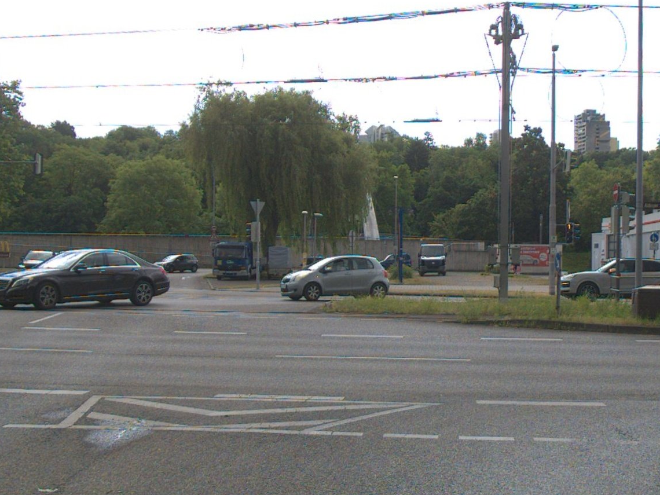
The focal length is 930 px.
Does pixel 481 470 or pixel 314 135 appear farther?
pixel 314 135

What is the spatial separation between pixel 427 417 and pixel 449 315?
13521 mm

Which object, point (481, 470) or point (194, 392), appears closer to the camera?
point (481, 470)

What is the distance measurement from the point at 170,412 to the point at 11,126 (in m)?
64.3

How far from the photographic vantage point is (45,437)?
8.35 metres

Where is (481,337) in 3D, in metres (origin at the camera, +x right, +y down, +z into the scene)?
(2.93, 1.65, 17.79)

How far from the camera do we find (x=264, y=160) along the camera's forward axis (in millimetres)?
69032

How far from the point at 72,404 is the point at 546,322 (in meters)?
12.0

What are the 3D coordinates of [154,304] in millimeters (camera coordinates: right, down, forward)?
(-4962, 1546, 27059)

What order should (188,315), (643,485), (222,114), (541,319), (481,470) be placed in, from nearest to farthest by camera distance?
(643,485), (481,470), (541,319), (188,315), (222,114)

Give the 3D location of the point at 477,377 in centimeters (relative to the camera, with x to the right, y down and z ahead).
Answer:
(199, 168, 1249)

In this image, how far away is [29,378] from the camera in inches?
480

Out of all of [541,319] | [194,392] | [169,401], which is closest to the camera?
[169,401]

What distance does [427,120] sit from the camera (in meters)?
30.2

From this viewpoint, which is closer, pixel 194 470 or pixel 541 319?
pixel 194 470

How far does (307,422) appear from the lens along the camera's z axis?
9091 mm

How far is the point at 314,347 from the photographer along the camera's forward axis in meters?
16.1

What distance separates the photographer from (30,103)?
72674 mm

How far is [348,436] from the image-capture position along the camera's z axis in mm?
8360

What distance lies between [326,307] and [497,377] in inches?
528

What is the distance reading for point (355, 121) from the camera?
7926 cm

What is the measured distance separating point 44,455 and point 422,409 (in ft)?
13.1

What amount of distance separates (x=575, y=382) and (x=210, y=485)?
6959 mm
